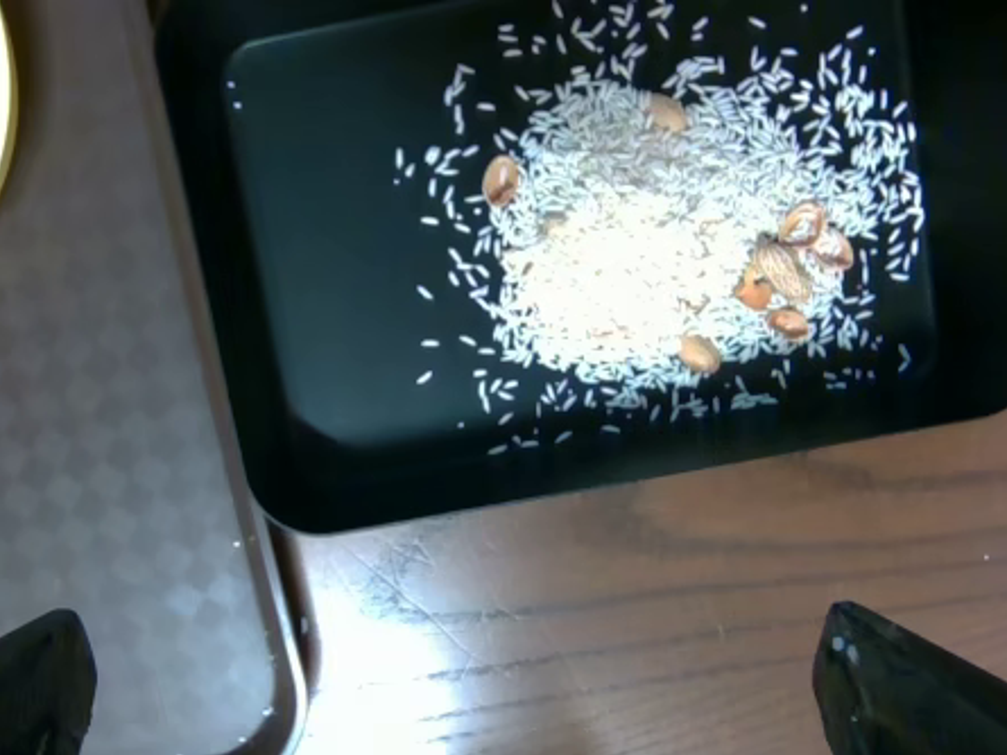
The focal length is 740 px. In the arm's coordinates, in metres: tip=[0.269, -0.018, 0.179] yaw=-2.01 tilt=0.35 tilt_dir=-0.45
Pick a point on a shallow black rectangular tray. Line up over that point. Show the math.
Shallow black rectangular tray: pixel (333, 71)
Going straight down, the gripper lands at: (438, 457)
Error right in the image ≈ -0.039 m
Error up in the image ≈ 0.143 m
Image right, in the arm's axes = (cos(yaw), sin(yaw)) = (cos(-2.01), sin(-2.01)) = (-0.425, -0.905)
Image up, in the arm's axes = (-sin(yaw), cos(yaw)) = (0.905, -0.425)
Move = error right × image right + error up × image up = -0.039 × (-0.425, -0.905) + 0.143 × (0.905, -0.425) = (0.146, -0.025) m
Goal = tip + move = (0.269, -0.018) + (0.146, -0.025) = (0.415, -0.043) m
Distance to move = √(0.146² + (-0.025)²) = 0.148 m
Lined up already (within 0.02 m)? 0.148 ≥ 0.02, so no
